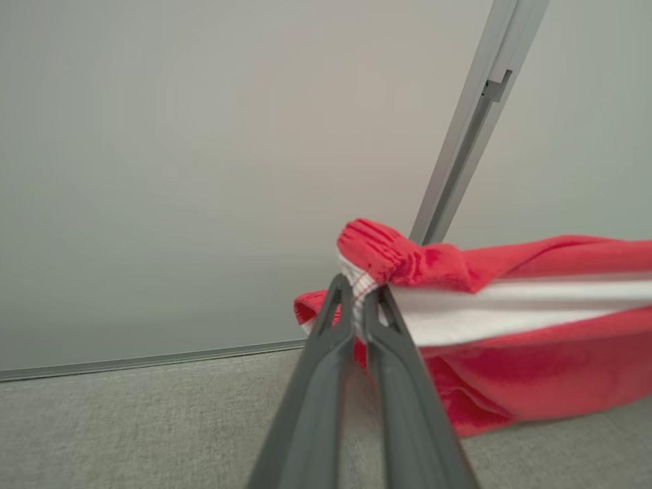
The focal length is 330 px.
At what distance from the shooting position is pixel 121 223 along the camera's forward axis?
0.369 meters

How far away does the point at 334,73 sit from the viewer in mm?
334

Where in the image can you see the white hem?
[576, 298]

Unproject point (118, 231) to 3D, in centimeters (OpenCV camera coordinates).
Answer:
(-21.6, -1.3, 37.4)

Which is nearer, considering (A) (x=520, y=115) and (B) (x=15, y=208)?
(B) (x=15, y=208)

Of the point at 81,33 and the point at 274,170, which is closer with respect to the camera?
the point at 81,33

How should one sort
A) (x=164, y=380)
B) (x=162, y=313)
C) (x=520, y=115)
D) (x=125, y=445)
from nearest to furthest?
(x=125, y=445) → (x=164, y=380) → (x=520, y=115) → (x=162, y=313)

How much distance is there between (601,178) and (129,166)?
642mm

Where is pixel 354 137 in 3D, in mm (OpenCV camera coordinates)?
(32, -119, 375)

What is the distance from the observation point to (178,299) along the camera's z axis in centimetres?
44.5

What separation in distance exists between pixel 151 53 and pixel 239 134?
93mm

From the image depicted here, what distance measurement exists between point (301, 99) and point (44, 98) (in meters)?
0.212

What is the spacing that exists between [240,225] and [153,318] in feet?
0.576

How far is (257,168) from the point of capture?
37.2cm

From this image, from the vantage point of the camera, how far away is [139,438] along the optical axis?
164mm

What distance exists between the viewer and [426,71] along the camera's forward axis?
345mm

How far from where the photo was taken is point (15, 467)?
14.6cm

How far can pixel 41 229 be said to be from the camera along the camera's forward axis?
0.352 m
